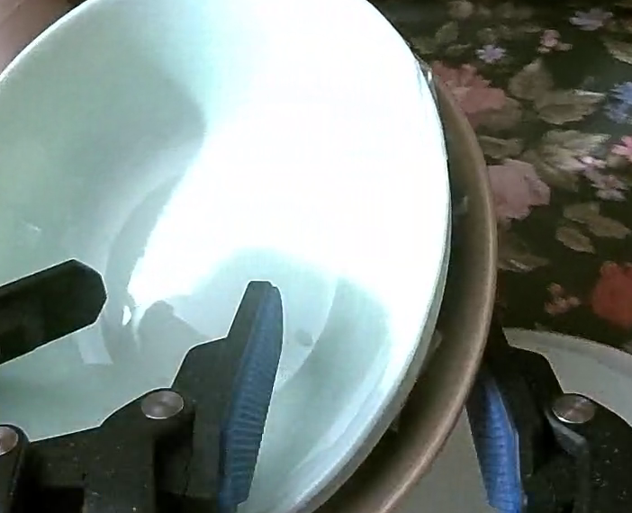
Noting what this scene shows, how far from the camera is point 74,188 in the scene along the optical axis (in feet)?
0.538

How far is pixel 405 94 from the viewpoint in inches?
4.05

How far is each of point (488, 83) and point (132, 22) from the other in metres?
0.187

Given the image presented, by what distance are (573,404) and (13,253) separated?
6.08 inches

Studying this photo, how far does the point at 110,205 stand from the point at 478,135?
17.2 centimetres

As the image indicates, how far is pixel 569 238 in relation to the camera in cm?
21.2

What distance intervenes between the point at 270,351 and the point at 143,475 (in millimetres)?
43

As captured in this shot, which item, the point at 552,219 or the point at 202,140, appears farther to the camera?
the point at 552,219

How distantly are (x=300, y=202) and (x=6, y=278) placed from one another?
0.093 metres

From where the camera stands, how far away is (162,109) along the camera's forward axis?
6.32 inches

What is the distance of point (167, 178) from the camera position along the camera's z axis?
0.549ft

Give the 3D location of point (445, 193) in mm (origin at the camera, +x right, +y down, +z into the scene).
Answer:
(21, -10, 90)

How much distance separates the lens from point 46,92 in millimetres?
150

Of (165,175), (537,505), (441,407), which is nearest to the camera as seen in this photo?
(537,505)

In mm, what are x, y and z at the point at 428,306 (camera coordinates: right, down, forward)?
(18, 8, 87)

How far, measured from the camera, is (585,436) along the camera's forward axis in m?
0.072

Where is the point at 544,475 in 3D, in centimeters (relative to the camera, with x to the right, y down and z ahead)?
(3.1, 3.2, 7.1)

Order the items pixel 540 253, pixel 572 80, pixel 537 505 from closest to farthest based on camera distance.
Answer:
pixel 537 505 < pixel 540 253 < pixel 572 80

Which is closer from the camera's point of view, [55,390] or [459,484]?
[55,390]

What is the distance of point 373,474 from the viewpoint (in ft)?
0.291

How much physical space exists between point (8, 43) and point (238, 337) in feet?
0.880

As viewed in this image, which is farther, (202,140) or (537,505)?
(202,140)

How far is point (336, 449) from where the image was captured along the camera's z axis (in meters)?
0.084
